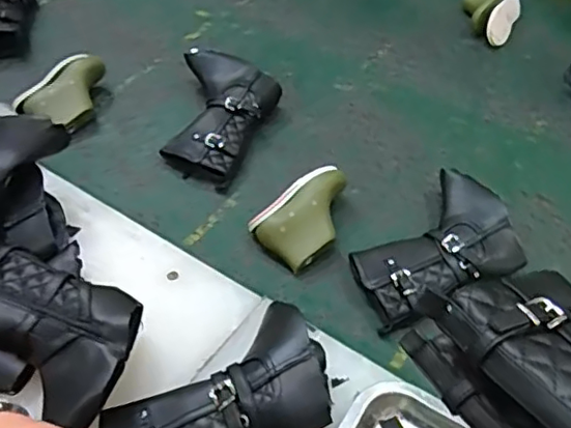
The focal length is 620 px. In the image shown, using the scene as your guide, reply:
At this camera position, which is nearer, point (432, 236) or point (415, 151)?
point (432, 236)

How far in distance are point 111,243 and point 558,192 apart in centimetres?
55.4

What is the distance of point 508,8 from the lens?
1.02 meters

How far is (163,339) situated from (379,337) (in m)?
0.22

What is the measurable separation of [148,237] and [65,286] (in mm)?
143

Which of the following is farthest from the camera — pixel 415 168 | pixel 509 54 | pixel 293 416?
pixel 509 54

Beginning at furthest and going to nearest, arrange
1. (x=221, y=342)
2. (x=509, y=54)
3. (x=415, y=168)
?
(x=509, y=54) > (x=415, y=168) > (x=221, y=342)

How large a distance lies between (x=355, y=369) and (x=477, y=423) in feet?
0.77

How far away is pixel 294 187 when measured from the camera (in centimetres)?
72.0

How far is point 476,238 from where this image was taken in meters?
0.68

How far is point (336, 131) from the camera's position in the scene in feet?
2.78

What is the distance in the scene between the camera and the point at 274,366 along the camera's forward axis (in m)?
0.51

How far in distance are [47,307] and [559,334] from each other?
0.41 meters

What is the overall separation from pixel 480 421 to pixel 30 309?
38.0 cm

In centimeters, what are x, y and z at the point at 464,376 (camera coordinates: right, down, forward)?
(10.2, 9.3, 34.9)

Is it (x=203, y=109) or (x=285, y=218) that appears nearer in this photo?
(x=285, y=218)

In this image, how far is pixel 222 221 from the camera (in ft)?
2.44

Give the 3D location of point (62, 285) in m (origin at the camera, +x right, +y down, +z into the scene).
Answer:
(-0.195, 0.063, 0.544)

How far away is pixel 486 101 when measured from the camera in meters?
0.90

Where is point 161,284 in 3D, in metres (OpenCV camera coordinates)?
(-0.127, 0.072, 0.632)

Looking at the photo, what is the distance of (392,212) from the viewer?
76.0 centimetres

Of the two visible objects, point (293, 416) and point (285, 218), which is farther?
point (285, 218)

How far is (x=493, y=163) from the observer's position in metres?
0.81
